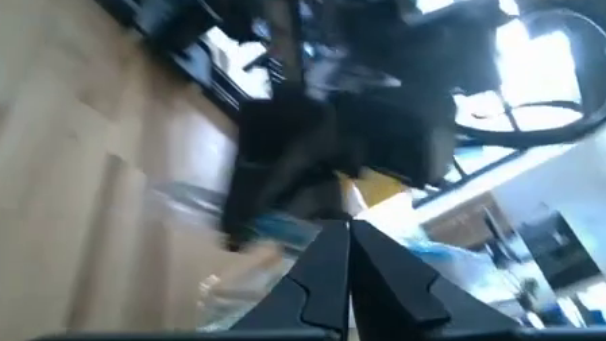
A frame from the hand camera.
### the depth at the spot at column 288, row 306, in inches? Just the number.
2.5

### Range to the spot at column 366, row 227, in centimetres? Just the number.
9.9

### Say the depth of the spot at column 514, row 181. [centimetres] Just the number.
487.5

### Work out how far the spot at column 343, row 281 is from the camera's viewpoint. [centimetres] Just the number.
7.2

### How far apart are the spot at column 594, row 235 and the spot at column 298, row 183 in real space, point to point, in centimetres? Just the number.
566.2

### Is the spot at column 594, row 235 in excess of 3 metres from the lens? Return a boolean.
True

